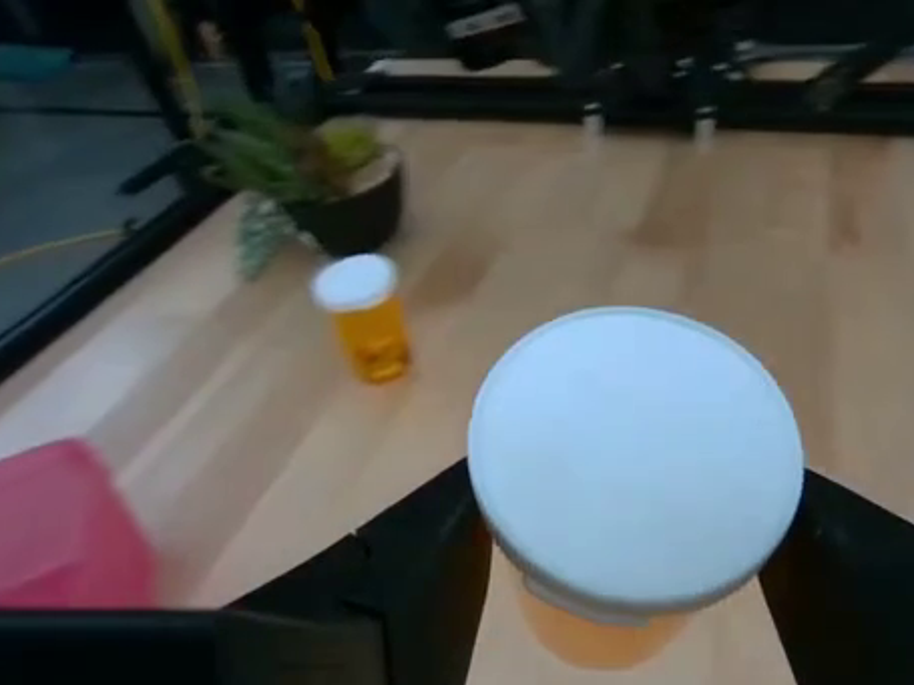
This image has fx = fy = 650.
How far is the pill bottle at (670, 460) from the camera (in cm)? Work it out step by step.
Physical span ≈ 4.1 cm
Edge pixels: (493, 536), (790, 410)
Span in the image = √((790 - 493)² + (536 - 410)²) = 323 px
Distance = focal length × physical span / span in the image = 650 × 4.1 / 323 = 8.3 cm
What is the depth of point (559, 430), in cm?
8.1
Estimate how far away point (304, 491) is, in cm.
34.1
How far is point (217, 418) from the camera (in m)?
0.387
